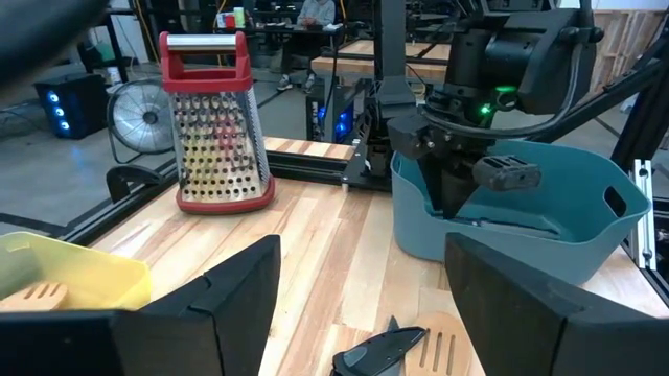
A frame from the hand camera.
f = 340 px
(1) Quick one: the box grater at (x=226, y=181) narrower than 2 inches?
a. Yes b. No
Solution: b
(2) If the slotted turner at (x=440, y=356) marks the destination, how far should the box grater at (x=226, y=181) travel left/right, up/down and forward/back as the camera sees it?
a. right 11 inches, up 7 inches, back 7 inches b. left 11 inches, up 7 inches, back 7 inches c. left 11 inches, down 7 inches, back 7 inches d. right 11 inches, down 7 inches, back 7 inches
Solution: d
